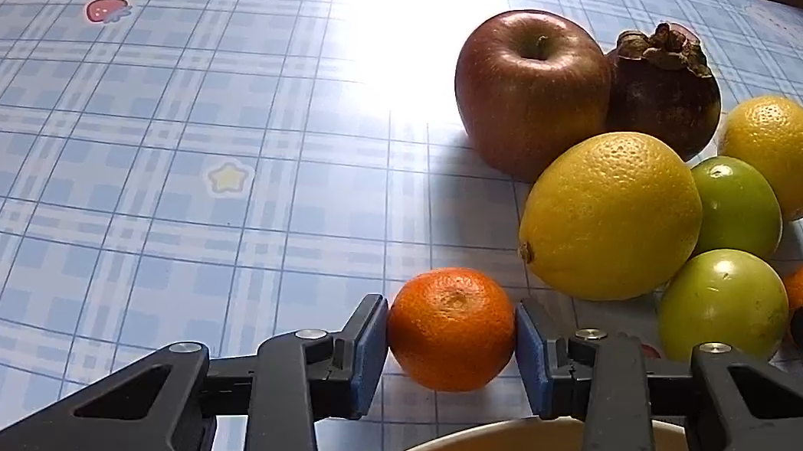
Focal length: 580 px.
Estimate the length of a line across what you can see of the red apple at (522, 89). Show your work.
Physical size ≈ 6.0 cm
Edges: (466, 131), (593, 39)
Apparent size = √((593 - 466)² + (131 - 39)²) = 157 px
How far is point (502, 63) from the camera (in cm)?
20.2
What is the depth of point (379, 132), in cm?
23.8
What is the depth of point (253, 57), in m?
0.257
